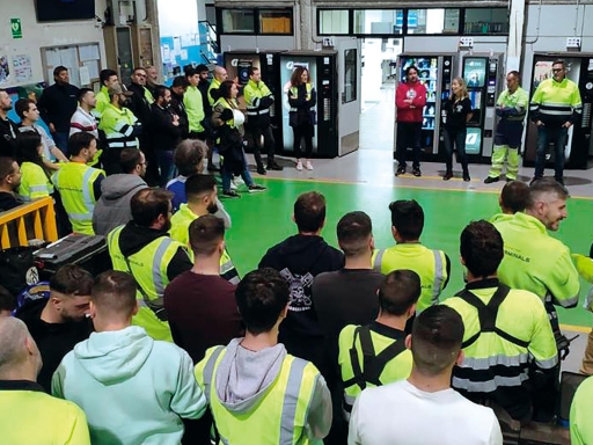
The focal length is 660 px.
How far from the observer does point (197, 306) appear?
10.9ft

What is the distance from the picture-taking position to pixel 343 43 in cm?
1177

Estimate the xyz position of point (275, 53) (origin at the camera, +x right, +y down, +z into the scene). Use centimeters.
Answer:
(-37, -295, 1163)

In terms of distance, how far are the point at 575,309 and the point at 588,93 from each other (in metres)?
5.78

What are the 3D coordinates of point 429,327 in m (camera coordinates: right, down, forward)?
(0.44, 0.35, 2.18)

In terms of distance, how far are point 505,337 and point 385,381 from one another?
0.60 metres

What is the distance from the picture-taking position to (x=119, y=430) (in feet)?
8.57

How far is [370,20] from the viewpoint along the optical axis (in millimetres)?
13054

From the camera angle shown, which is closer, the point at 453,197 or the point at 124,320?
the point at 124,320

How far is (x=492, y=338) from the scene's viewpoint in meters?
2.85

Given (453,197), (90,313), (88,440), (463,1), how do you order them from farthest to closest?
(463,1)
(453,197)
(90,313)
(88,440)

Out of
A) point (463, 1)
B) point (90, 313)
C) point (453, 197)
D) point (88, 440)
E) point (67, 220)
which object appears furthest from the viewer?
point (463, 1)

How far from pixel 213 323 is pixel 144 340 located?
0.69 meters

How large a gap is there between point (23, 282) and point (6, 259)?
0.20 meters

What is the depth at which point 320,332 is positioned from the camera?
333 centimetres

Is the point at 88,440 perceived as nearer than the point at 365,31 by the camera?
Yes

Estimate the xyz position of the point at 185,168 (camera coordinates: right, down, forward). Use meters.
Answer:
(-0.98, -0.48, 5.95)

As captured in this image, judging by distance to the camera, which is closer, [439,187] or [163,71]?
[439,187]

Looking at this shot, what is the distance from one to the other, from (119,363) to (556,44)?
11.1m

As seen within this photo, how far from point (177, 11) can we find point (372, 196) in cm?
678

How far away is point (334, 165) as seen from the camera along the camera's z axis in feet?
37.7

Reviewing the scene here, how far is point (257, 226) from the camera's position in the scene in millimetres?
8362

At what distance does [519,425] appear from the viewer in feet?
9.40
